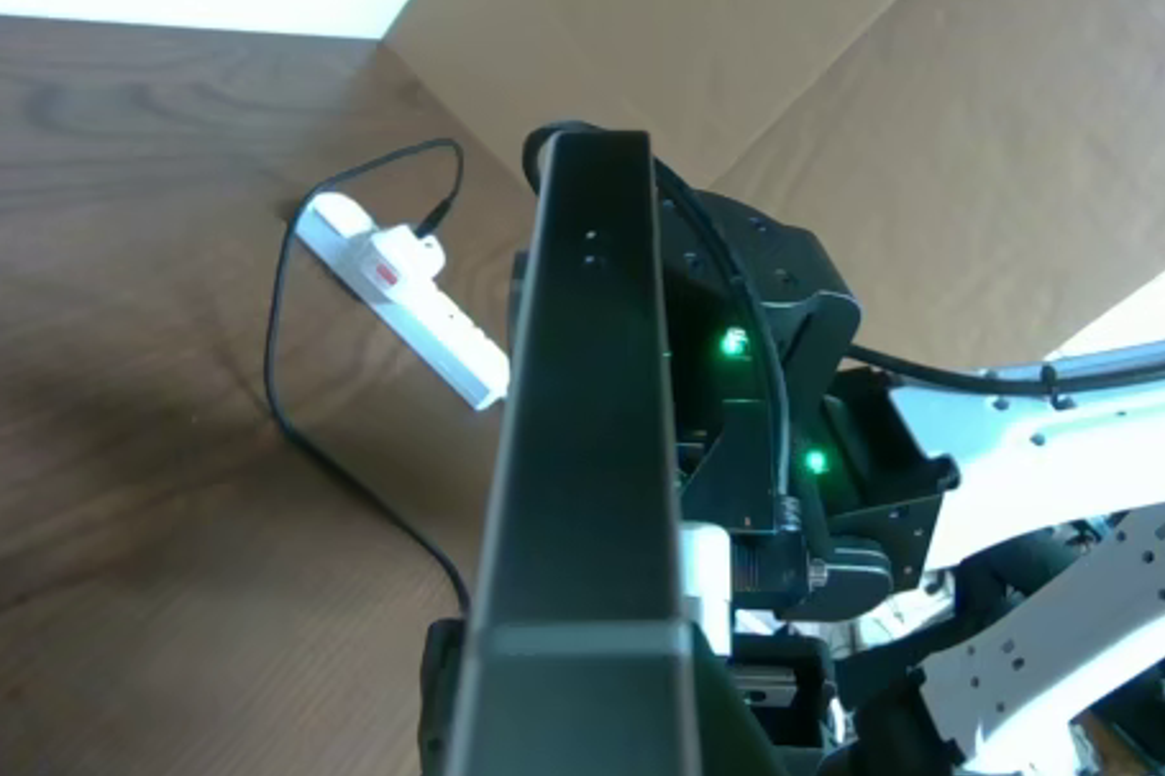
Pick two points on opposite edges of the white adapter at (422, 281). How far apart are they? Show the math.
Real size ≈ 6.6 cm
Opposite edges: (384, 321), (445, 258)
Size in pixels = √((445 - 384)² + (321 - 258)²) = 88 px
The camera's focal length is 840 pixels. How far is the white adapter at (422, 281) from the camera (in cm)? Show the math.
Depth = focal length · real size / size in pixels = 840 · 6.6 / 88 = 63.0 cm
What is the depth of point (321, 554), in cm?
45.2
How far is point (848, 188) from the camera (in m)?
0.928
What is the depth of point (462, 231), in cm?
82.9
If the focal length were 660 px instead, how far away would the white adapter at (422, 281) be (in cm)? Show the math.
Depth = focal length · real size / size in pixels = 660 · 6.6 / 88 = 49.5 cm
